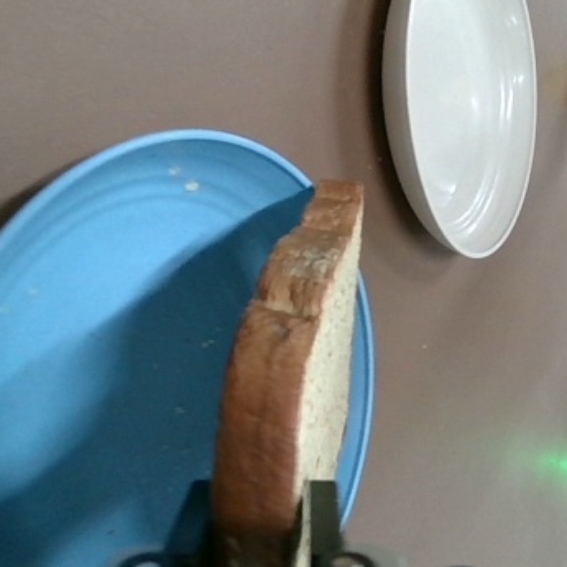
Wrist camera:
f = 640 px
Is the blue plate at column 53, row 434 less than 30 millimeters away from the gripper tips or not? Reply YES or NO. NO
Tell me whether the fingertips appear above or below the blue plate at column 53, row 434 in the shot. below
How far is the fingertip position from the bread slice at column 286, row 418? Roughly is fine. 0.05 meters
